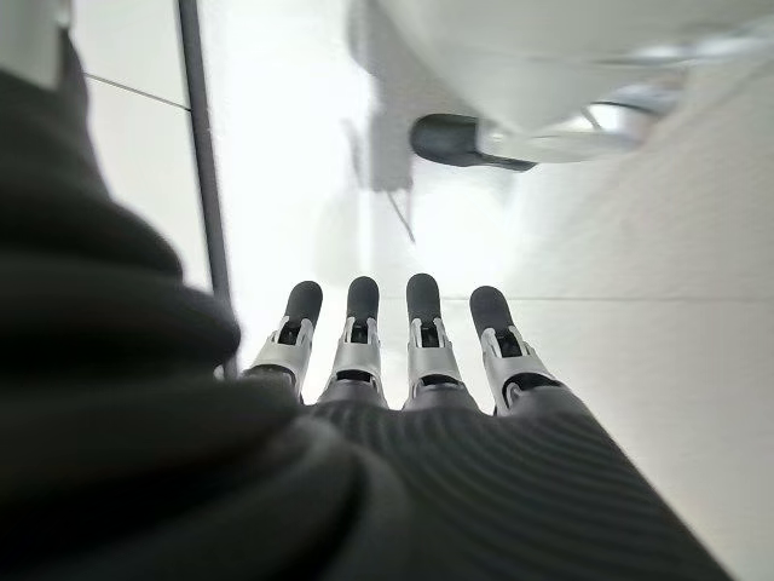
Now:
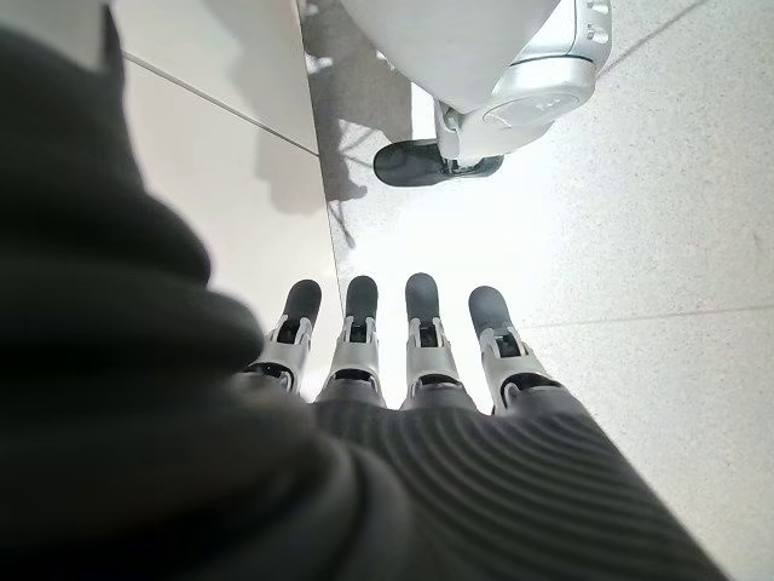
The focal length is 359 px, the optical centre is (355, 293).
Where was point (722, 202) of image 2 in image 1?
[606, 185]
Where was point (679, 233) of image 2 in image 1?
[559, 214]
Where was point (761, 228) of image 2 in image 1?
[647, 213]
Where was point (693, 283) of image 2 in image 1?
[572, 267]
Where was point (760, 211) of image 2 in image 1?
[647, 195]
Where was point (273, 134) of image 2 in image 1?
[111, 82]
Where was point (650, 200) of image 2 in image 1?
[532, 179]
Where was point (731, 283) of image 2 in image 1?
[611, 269]
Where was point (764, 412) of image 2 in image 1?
[645, 405]
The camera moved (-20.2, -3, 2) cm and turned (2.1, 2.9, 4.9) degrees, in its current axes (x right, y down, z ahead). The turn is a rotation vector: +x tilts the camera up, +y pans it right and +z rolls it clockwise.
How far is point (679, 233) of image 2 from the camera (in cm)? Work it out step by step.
Same point in image 1: (559, 214)
Lens distortion: small
Corrected for the turn = (559, 214) rotated by (-2.1, -2.9, -4.9) degrees = (528, 214)
Shift in x = 528 - 679 = -151 px
Pixels from centre = 528 - 355 = 173 px
Depth = (focal length · move right - pixels from centre · move ahead) / shift = (359 · (-20.2) - 173 · 2) / (-151) = (-7251.8 - 346) / (-151) = -7597.8 / (-151) = 50.3 cm
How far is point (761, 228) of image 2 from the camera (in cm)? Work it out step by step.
Same point in image 1: (647, 213)
Lens distortion: too large to triangulate
Depth by eye ≈ 47.5 cm
